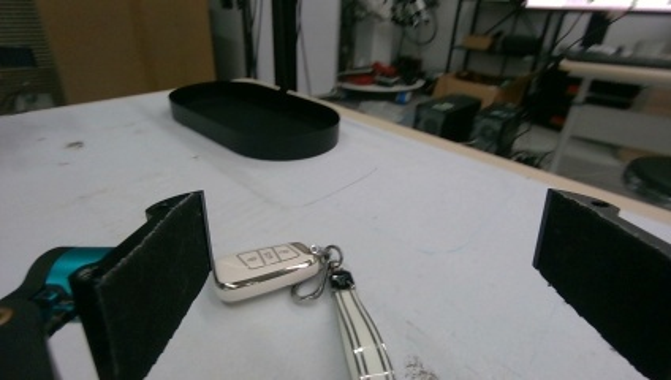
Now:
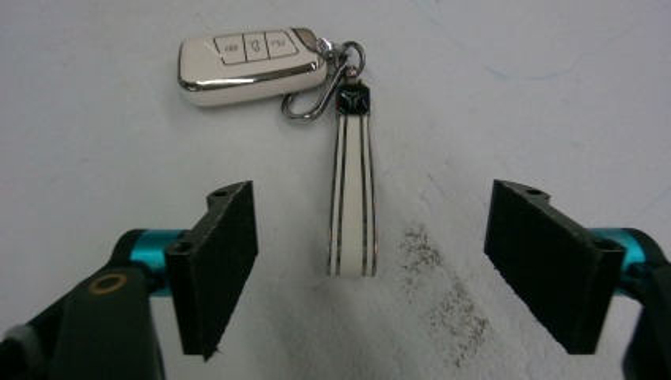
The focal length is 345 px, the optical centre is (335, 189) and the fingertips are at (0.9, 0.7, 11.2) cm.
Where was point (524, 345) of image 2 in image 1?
out of view
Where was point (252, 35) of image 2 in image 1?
[264, 250]
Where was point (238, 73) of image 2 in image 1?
[260, 272]
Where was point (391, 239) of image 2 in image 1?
[397, 371]
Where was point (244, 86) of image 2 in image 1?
[265, 281]
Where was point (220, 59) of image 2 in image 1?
[246, 266]
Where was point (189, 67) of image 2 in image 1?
[223, 274]
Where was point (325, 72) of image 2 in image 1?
[318, 266]
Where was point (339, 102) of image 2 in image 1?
[331, 284]
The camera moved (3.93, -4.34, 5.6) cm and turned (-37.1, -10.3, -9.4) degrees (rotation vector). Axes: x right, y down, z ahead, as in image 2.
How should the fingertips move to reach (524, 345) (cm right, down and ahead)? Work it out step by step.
In image 1: out of view, so can't triangulate
Depth by eye: about 12.7 cm
Right of the camera = (x - centre x) * depth / focal length = (524 - 335) * 12.7 / 345 = 7.0 cm
Down from the camera = (y - centre y) * depth / focal length = (345 - 189) * 12.7 / 345 = 5.7 cm
Offset = (right, down, depth) - fingertips = (7.0, 5.7, 12.7) - (0.9, 0.7, 11.2) = (6.1, 5.0, 1.5) cm
If I closed now, would that point be between the fingertips? no
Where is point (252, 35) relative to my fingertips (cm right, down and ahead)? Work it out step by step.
In image 1: (264, 250)
Lens distortion: small
Without the rotation = (264, 250) rotated by (37.1, 10.3, 9.4) degrees = (335, 5)
Parallax in x = 335 - 252 = 83 px
Pixels from centre = 335 - 335 = 0 px
Depth = (focal length * move right - pixels from centre * move ahead) / parallax = (345 * 3.93 - 0 * 5.6) / 83 = (1355.85 - 0) / 83 = 1355.85 / 83 = 16.3 cm
Right of the camera = (x - centre x) * depth / focal length = (252 - 335) * 16.3 / 345 = -3.9 cm
Down from the camera = (y - centre y) * depth / focal length = (35 - 189) * 16.3 / 345 = -7.3 cm
Offset = (right, down, depth) - fingertips = (-3.9, -7.3, 16.3) - (0.9, 0.7, 11.2) = (-4.8, -8.0, 5.1) cm
If I closed now, would that point be between the fingertips? no
